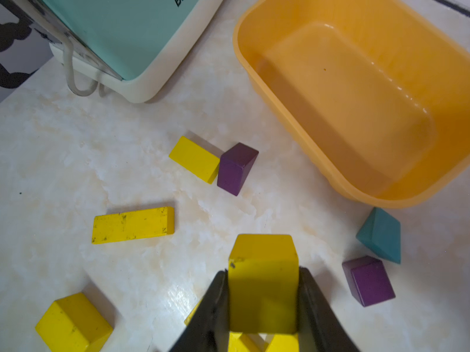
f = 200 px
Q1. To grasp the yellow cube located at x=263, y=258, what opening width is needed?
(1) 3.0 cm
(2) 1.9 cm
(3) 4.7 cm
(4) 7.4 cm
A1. (1) 3.0 cm

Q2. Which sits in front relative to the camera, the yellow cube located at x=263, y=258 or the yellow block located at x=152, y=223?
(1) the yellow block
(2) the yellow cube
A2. (2) the yellow cube

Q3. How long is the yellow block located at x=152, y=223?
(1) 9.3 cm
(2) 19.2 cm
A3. (1) 9.3 cm

